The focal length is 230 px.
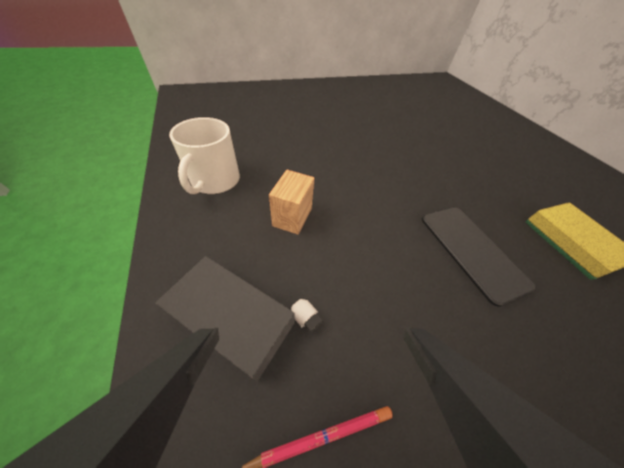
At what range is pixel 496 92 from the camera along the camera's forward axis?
695 mm

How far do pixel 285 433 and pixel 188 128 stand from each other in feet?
1.334

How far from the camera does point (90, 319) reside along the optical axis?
1.030 m

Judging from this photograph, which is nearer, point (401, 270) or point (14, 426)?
point (401, 270)

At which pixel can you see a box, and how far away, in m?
(231, 312), 0.227 m

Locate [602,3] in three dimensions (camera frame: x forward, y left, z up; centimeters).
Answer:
(47.7, -60.4, 48.0)

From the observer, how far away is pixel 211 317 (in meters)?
0.223

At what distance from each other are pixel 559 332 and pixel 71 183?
91.30 inches

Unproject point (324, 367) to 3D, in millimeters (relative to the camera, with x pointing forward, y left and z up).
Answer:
(234, -12, -136)

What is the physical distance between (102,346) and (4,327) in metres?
0.448

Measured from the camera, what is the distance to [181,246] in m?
0.310

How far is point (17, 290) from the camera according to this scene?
1086 mm

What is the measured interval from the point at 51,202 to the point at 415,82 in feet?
6.853

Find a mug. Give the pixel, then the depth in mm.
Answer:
(208, 159), 326 mm

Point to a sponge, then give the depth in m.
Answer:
(579, 240), 0.327 m

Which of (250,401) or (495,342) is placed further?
(495,342)

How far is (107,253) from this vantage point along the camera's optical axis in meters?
1.233

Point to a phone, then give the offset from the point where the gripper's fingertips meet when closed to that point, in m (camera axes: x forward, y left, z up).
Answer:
[479,256], offset (0.199, -0.235, 0.021)

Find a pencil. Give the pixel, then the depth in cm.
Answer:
(319,439), 19.4 cm

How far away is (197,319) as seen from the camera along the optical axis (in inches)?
8.70

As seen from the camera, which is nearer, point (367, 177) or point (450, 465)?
point (450, 465)

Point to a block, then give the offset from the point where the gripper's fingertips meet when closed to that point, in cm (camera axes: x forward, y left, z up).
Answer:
(292, 201), offset (16.4, 2.5, 9.5)

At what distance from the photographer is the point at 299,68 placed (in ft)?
2.224
